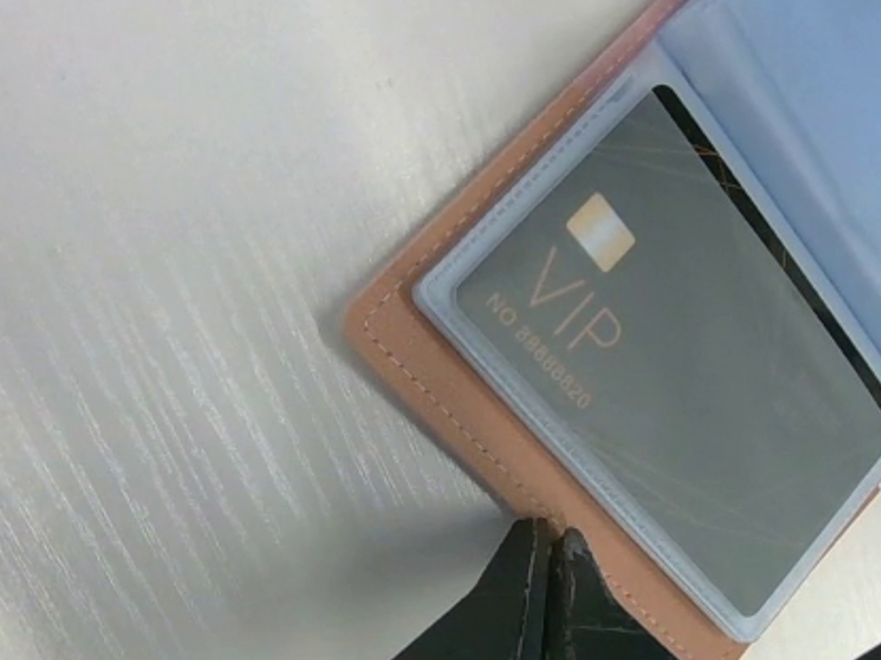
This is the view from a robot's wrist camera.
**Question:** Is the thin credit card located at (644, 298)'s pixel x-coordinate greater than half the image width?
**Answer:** yes

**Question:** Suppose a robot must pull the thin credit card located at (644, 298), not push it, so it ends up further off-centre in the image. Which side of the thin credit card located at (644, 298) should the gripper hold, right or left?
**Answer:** right

